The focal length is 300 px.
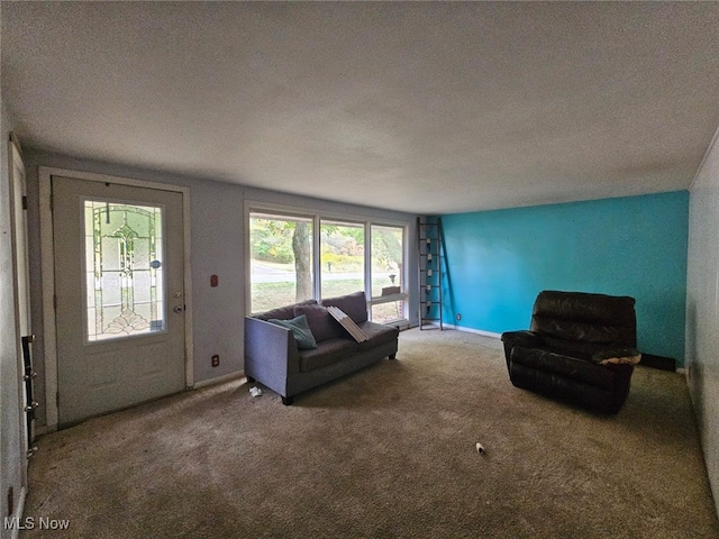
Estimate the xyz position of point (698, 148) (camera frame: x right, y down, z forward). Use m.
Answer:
(2.53, -0.90, 2.26)

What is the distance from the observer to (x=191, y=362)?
3.19 meters

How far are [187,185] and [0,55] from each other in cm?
196

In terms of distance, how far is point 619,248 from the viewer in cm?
407

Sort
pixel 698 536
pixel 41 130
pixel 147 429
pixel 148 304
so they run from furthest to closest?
1. pixel 148 304
2. pixel 147 429
3. pixel 41 130
4. pixel 698 536

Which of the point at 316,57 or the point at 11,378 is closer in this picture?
the point at 316,57

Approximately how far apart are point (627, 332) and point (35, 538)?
4.65m

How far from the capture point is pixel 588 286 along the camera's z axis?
436 cm

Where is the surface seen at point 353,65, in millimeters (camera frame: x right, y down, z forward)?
(-27, -877, 1302)

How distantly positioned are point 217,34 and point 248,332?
9.38 ft

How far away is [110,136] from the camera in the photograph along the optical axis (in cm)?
209

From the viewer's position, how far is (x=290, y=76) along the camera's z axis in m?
1.39

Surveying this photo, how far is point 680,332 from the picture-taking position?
3643 millimetres

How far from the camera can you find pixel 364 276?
208 inches

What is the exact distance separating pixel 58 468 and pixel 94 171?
7.48 ft

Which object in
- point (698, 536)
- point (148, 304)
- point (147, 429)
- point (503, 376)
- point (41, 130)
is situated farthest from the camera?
point (503, 376)

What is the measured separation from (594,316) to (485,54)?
3.20 metres

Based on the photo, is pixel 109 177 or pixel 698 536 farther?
pixel 109 177

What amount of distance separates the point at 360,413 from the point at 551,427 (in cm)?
158

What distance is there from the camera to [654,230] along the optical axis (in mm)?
3816

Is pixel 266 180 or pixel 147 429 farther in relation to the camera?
pixel 266 180

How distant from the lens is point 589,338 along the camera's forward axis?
3.23 metres

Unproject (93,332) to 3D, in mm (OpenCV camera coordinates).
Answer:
(-2321, 554, 2645)
